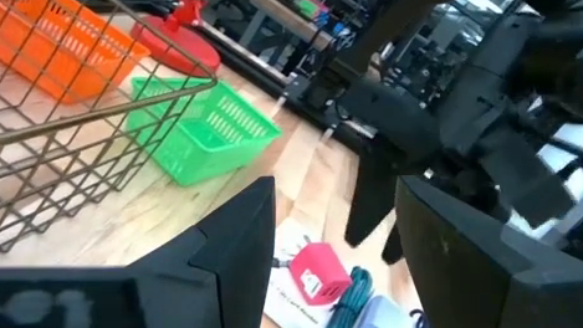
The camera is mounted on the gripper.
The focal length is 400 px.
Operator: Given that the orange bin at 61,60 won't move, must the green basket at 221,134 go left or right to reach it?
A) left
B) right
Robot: A
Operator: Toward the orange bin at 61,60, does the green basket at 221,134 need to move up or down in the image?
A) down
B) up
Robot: B
